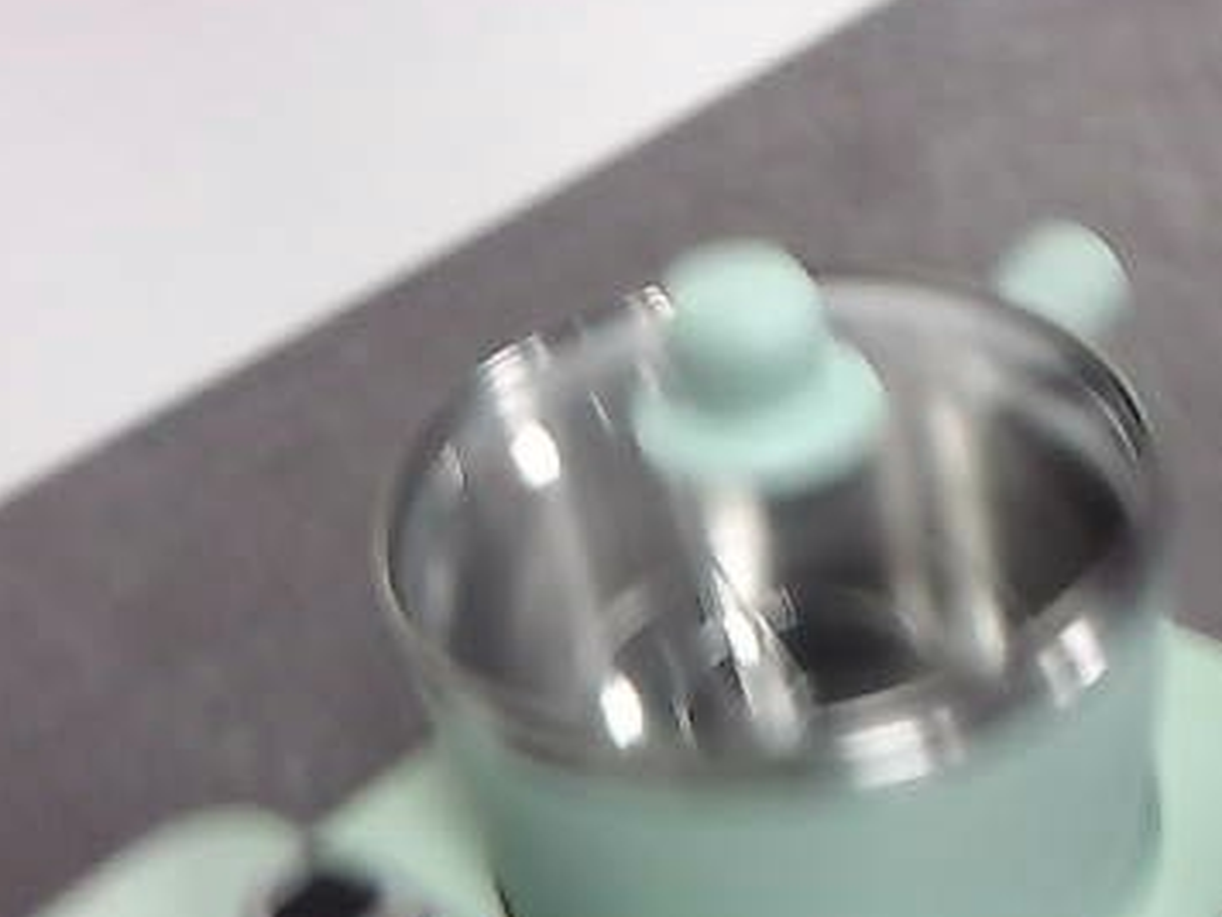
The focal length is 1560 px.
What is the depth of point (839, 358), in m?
0.305
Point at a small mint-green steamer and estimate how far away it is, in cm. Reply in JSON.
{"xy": [695, 774], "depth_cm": 26.3}
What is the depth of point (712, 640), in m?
0.380
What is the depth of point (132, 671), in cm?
52.0
